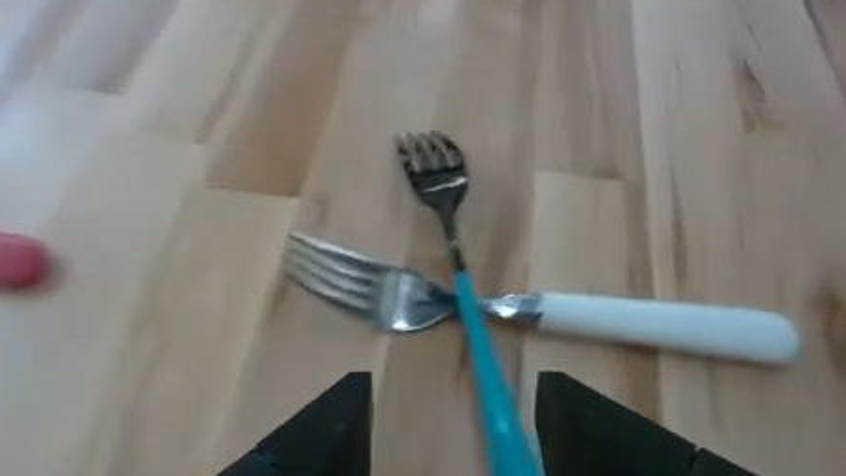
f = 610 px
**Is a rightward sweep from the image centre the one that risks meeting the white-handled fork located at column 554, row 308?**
yes

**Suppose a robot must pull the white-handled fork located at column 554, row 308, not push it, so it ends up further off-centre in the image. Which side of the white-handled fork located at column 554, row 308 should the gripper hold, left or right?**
right

